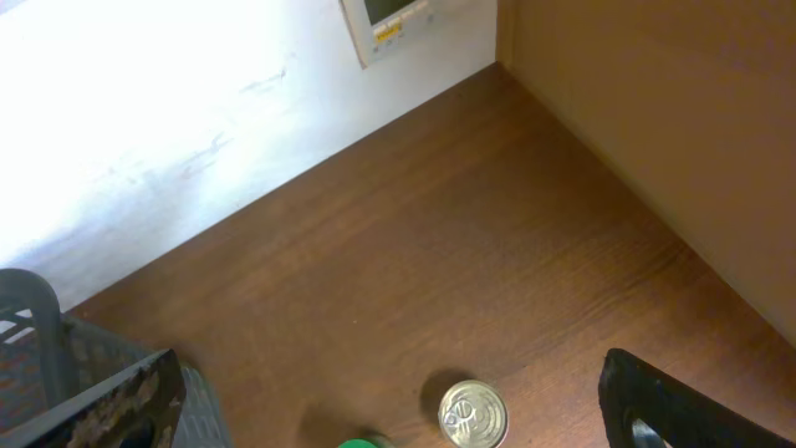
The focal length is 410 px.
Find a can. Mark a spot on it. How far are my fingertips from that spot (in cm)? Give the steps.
Where the fingertips would meet: pixel (393, 371), depth: about 9.5 cm
Can: pixel (474, 415), depth: about 44.2 cm
Forward = object depth - fingertip depth = 44.2 - 9.5 = 34.7 cm
Right of the fingertips: about 8.8 cm
Down from the fingertips: about 17.7 cm
Total distance = sqrt(forward^2 + right^2 + down^2) = sqrt(34.7^2 + 8.8^2 + 17.7^2) = 39.9 cm
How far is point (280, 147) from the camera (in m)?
0.59
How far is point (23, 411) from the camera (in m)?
0.44
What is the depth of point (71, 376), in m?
0.29
